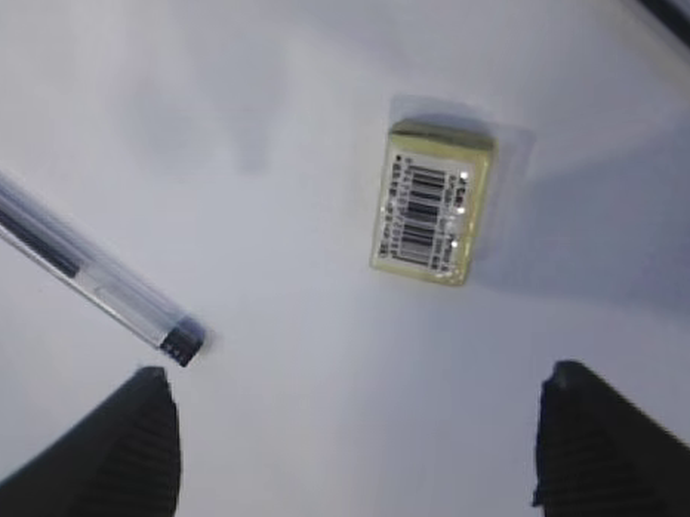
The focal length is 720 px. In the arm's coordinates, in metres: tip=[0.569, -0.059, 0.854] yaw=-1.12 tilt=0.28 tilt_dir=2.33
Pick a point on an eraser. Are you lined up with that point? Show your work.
Eraser: pixel (428, 209)
Spot straight below the gripper: (404, 252)
Error right in the picture ≈ 0.004 m
Error up in the picture ≈ 0.011 m
Picture right, in the arm's axes = (cos(yaw), sin(yaw)) = (cos(-1.12), sin(-1.12)) = (0.436, -0.900)
Picture up, in the arm's axes = (-sin(yaw), cos(yaw)) = (0.900, 0.436)
Move = error right × picture right + error up × picture up = 0.004 × (0.436, -0.900) + 0.011 × (0.900, 0.436) = (0.012, 0.001) m
Target = tip + move = (0.569, -0.059) + (0.012, 0.001) = (0.581, -0.058) m
Distance to move = √(0.012² + 0.001²) = 0.012 m
Lined up (within 0.02 m)? 0.012 < 0.02, so yes
